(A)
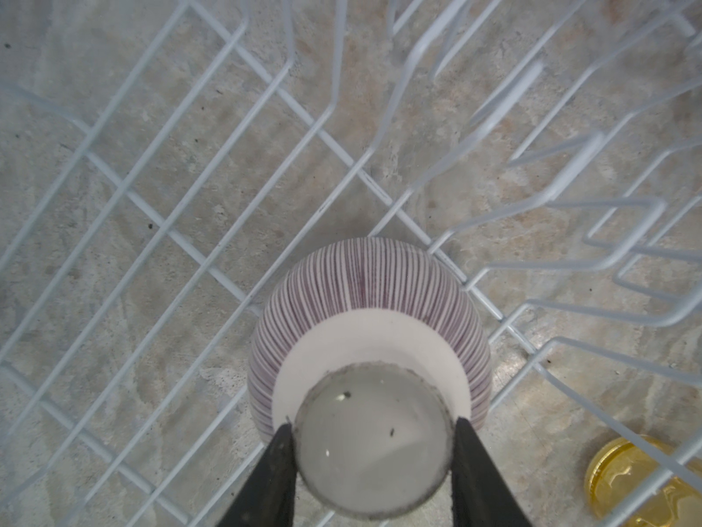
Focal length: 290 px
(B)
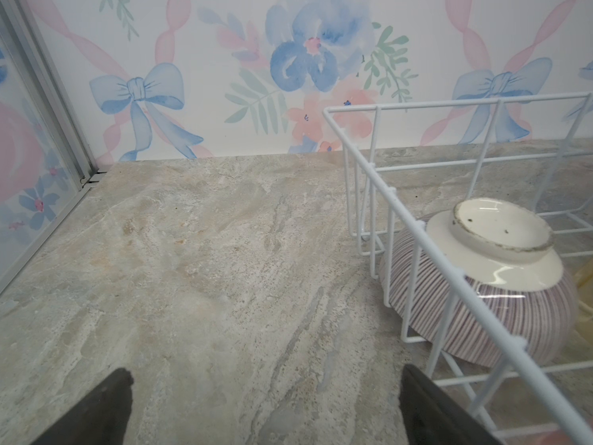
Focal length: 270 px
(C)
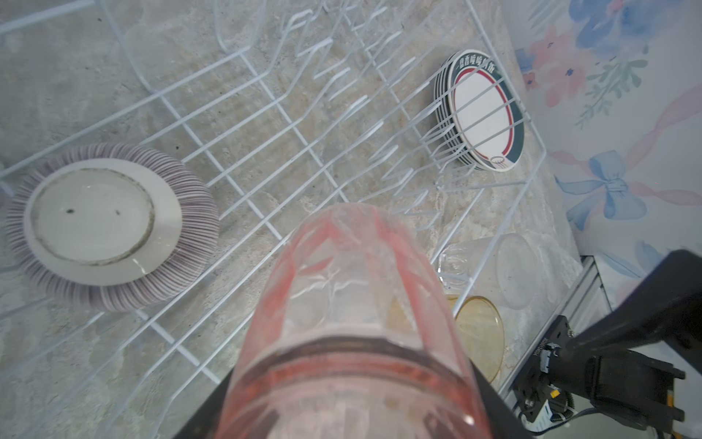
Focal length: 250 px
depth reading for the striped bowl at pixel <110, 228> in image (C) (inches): 5
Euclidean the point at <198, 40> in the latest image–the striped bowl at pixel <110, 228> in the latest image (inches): 8
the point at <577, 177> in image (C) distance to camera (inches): 22
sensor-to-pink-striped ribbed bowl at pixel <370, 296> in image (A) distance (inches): 4
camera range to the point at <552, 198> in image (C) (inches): 21
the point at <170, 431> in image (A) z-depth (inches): 7
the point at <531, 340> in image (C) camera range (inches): 17
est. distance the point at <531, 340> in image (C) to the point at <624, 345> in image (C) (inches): 14
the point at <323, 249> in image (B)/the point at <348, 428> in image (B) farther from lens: point at <323, 249> in image (B)
